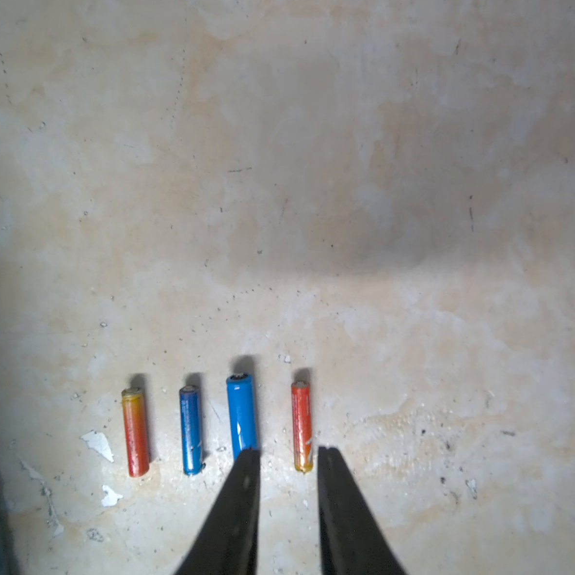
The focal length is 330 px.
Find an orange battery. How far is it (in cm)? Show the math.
Position in the image: (303, 425)
Opposite edges: (300, 380), (304, 472)
Size in pixels = sqrt((304 - 300)^2 + (472 - 380)^2) = 92 px
Real size ≈ 4.5 cm
Distance = focal length * real size / size in pixels = 330 * 4.5 / 92 = 16.1 cm
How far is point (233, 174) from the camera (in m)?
0.172
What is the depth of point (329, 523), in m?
0.070
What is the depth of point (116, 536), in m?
0.184
